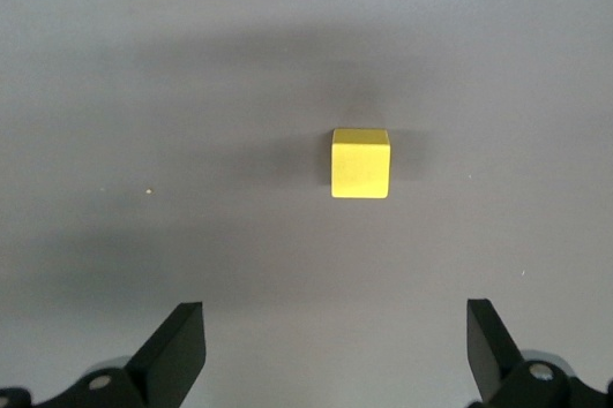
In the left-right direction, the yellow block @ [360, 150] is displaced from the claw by 0.9 centimetres to the right.
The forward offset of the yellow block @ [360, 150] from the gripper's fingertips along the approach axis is 22.1 centimetres.
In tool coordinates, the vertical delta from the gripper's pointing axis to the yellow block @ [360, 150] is 3.1 centimetres up.
